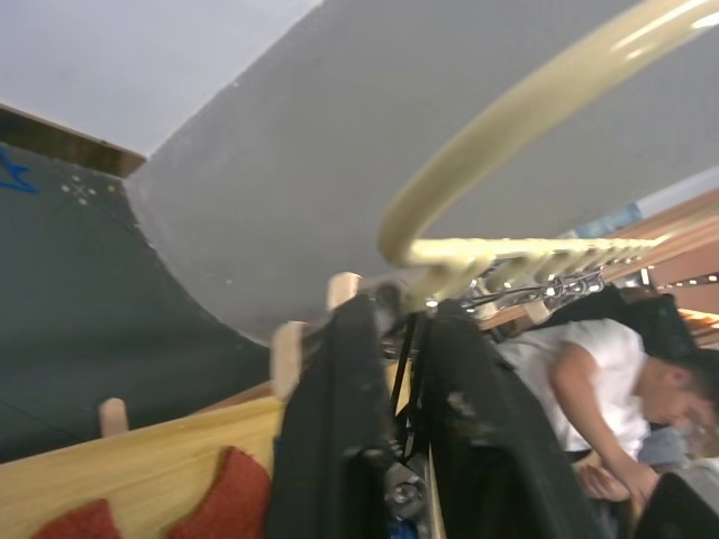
Pick the farther one: the surface at (109,499) or the surface at (677,16).
Answer: The surface at (109,499)
If I'm looking through this camera, how far away is the surface at (458,407)?
Answer: 0.06 metres
How far off is the surface at (51,44) from the surface at (458,407)?
Answer: 0.97 metres
What's the distance from my viewpoint to the surface at (333,330)?
Answer: 0.07 metres
Find the distance between the surface at (470,143) and the camera.
Answer: 0.06 metres
Between the surface at (51,44) and the surface at (517,135), which is further from where the shot was taken?
Answer: The surface at (51,44)
